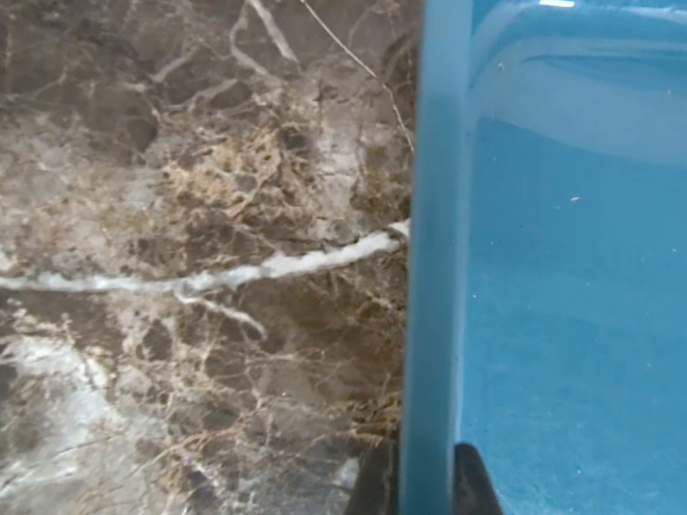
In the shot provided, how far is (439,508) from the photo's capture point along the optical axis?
73 mm

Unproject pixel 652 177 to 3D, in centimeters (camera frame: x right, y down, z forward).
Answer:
(9.9, -2.3, 13.9)

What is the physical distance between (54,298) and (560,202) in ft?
0.481

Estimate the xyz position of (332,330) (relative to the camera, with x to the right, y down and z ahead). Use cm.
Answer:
(-0.2, 1.9, 14.7)

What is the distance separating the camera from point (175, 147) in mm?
143

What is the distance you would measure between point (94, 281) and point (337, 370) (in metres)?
0.070

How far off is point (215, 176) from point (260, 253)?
2.4 centimetres

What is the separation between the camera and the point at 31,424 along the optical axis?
14.8cm

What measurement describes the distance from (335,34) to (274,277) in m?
0.070

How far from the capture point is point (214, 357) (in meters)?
0.147

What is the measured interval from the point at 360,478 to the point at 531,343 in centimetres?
8.2

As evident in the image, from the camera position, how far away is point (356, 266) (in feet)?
0.478

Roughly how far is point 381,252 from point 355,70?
0.052 m

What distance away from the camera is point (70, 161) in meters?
0.143

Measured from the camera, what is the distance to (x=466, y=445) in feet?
0.308

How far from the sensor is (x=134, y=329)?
146mm

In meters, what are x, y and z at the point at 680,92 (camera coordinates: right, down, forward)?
(0.109, -0.050, 0.136)

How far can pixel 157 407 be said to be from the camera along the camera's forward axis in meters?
0.148
